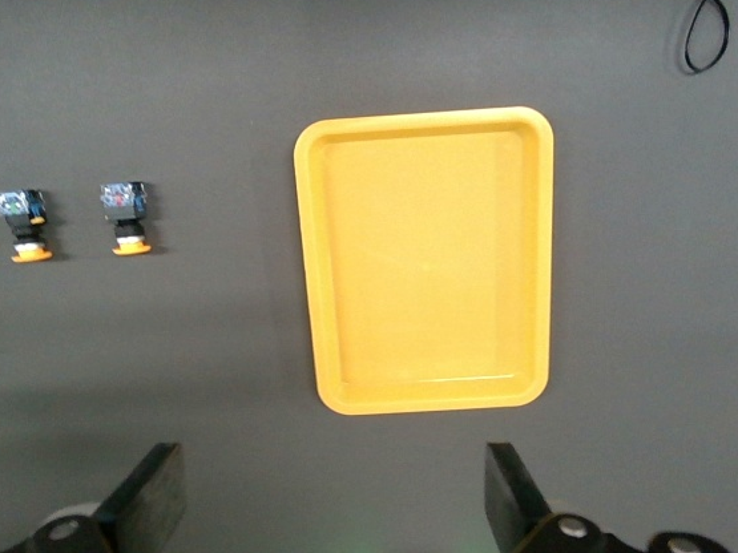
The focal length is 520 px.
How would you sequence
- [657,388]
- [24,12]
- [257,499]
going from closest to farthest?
[24,12], [657,388], [257,499]

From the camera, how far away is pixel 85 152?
1.837 ft

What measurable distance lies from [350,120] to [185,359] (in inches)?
13.57

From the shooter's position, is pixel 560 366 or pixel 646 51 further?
pixel 560 366

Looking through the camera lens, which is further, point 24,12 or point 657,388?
point 657,388

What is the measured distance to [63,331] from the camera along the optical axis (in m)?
0.613

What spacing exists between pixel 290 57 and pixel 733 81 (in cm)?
45.9

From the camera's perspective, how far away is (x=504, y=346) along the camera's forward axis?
0.608 meters

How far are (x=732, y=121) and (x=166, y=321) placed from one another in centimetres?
66.3

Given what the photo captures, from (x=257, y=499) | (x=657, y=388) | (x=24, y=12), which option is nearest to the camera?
(x=24, y=12)

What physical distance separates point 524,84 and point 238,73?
0.981ft

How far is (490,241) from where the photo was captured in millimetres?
577

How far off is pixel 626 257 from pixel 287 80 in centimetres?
42.1

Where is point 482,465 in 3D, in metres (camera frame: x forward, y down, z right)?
(0.652, 0.240, 0.143)

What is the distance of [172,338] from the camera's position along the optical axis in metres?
0.614

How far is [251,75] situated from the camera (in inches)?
21.17

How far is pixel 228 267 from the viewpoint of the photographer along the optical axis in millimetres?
591

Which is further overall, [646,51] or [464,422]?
[464,422]

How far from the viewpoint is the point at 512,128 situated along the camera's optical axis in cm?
53.8

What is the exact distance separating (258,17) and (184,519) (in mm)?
625

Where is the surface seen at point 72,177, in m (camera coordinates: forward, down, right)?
(0.567, -0.111, -0.333)

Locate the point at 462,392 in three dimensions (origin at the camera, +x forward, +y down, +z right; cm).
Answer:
(60.6, 13.7, 10.9)

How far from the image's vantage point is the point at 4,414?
64.1cm
